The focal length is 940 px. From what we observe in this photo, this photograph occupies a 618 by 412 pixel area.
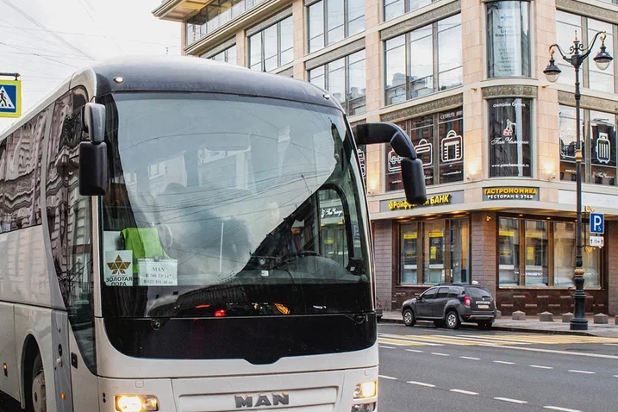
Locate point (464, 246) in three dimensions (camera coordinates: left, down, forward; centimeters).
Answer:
(-649, 168, 4057)

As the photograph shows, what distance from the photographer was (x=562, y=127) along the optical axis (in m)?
40.0

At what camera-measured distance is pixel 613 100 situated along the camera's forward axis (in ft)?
137

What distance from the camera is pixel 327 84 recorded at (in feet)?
159

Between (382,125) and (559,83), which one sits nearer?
(382,125)

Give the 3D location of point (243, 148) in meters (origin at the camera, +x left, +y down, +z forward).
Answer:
(0.53, -0.46, 7.62)

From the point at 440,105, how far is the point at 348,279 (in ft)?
112

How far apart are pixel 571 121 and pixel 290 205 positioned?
1375 inches

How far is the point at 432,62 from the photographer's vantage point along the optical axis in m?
41.6

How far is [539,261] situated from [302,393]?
34.9 m

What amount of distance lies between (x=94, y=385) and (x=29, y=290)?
228cm

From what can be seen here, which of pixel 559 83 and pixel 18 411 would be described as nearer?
pixel 18 411

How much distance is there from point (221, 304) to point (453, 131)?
3413 cm

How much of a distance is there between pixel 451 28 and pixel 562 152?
22.7 feet

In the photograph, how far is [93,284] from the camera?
7129 millimetres

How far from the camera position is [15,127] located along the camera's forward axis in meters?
10.5

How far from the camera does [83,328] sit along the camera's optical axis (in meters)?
7.36

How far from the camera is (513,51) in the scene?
38.9 meters

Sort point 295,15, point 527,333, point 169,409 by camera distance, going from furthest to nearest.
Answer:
point 295,15, point 527,333, point 169,409

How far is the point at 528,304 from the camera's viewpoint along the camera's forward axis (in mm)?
39911

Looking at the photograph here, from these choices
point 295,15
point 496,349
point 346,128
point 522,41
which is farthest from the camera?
point 295,15

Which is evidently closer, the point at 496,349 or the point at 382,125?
the point at 382,125

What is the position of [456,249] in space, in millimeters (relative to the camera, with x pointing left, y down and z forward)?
(-6268, 1853, 41216)
